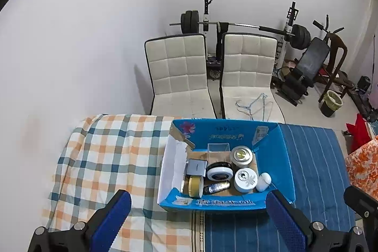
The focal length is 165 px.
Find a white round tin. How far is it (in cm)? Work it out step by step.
Pixel: (246, 180)
Endpoints: (245, 167), (245, 193)
Apparent size = 193 − 167 = 26 px
True size ≈ 7.6 cm
Depth = focal length × true size / apparent size = 165 × 7.6 / 26 = 48.2 cm
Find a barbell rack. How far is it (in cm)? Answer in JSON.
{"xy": [239, 25], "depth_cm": 149.7}
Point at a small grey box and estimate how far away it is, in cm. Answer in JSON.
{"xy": [196, 168], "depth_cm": 48.4}
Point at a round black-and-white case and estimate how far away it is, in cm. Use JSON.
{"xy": [219, 170], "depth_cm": 44.3}
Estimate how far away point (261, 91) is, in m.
1.148
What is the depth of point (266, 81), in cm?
113.7
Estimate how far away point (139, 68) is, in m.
1.167
